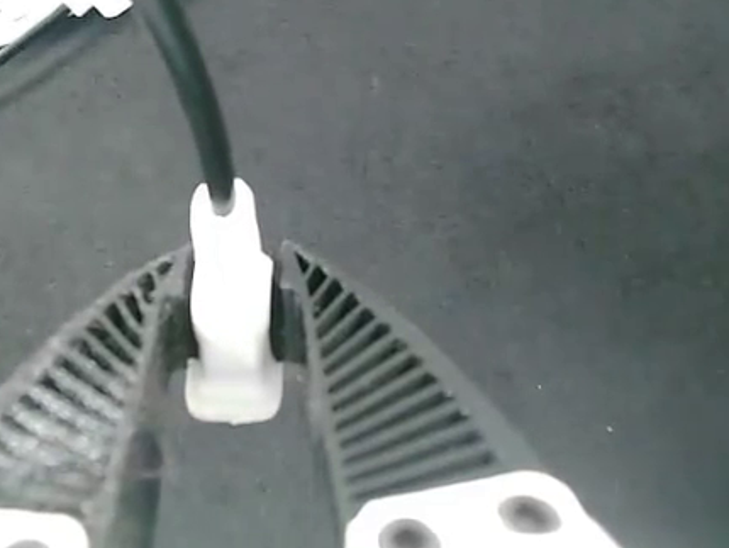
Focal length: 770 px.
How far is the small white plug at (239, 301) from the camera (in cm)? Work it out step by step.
True size: about 1.3 cm
Endpoints: (190, 301), (270, 301)
Apparent size = 270 - 190 = 80 px
Distance from the camera = focal length * true size / apparent size = 770 * 1.3 / 80 = 12.5 cm
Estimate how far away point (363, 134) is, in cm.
23.8
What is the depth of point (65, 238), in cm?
25.2
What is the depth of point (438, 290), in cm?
21.6
